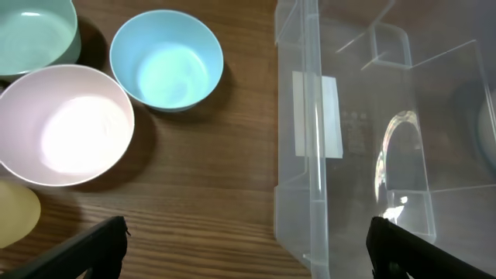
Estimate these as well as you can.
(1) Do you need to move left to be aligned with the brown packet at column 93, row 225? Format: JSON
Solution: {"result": null}
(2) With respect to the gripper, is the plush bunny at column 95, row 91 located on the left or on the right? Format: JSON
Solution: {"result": null}
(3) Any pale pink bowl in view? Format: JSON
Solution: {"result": true}
